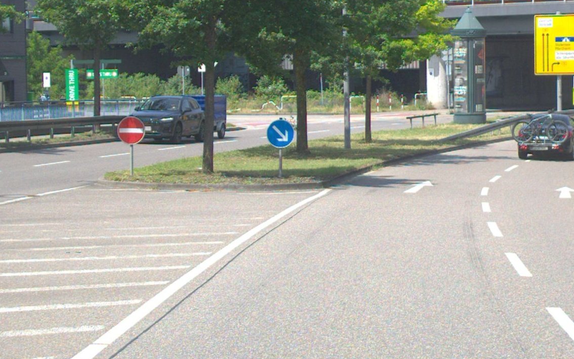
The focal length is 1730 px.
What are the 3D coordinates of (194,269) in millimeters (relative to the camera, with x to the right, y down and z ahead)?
(-933, 897, 17592)

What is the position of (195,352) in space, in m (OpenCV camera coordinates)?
(-0.60, 1.13, 11.49)

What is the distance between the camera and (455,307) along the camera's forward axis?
14525 mm

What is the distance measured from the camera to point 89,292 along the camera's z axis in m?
15.2

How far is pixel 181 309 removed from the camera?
1398 centimetres

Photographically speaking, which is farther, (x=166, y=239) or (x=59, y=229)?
(x=59, y=229)

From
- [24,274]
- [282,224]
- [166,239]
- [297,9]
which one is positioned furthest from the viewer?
[297,9]

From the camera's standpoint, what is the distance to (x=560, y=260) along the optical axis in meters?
19.6

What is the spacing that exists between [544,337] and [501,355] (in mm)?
1118

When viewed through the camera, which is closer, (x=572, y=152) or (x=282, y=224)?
(x=282, y=224)

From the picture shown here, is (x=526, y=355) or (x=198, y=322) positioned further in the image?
(x=198, y=322)

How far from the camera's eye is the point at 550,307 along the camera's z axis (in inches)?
576

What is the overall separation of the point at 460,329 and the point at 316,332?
1131 millimetres

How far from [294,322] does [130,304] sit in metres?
1.78

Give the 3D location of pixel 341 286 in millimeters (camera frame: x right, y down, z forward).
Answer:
(512, 991, 16168)

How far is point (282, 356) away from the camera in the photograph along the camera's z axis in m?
11.2

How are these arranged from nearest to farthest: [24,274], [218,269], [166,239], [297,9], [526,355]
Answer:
[526,355] → [24,274] → [218,269] → [166,239] → [297,9]

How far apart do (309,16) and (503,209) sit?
28.1 feet

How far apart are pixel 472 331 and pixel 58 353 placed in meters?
3.20

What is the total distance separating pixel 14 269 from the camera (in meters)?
17.2

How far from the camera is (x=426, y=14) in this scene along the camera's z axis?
2311 inches

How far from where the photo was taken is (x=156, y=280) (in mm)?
16387

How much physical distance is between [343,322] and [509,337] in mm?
1391
